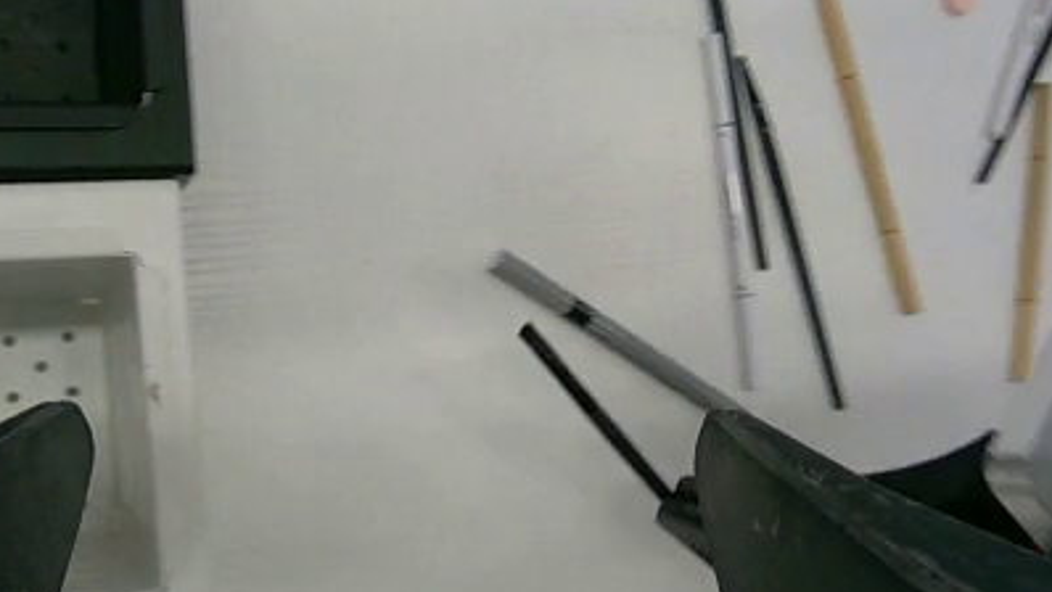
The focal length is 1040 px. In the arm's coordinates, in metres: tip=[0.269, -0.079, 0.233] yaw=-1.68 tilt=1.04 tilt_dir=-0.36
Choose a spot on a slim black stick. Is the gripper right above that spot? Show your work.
Slim black stick: at (762, 117)
Where the gripper would land: (169, 423)
Error right in the image ≈ 0.246 m
Error up in the image ≈ 0.132 m
Image right, in the arm's axes = (cos(yaw), sin(yaw)) = (cos(-1.68), sin(-1.68)) = (-0.109, -0.994)
Image up, in the arm's axes = (-sin(yaw), cos(yaw)) = (0.994, -0.109)
Move = error right * image right + error up * image up = 0.246 * (-0.109, -0.994) + 0.132 * (0.994, -0.109) = (0.104, -0.259) m
New position = tip + move = (0.269, -0.079) + (0.104, -0.259) = (0.373, -0.338) m
Distance to move = sqrt(0.104^2 + (-0.259)^2) = 0.279 m
Lined up (within 0.02 m)? 0.279 >= 0.02, so no
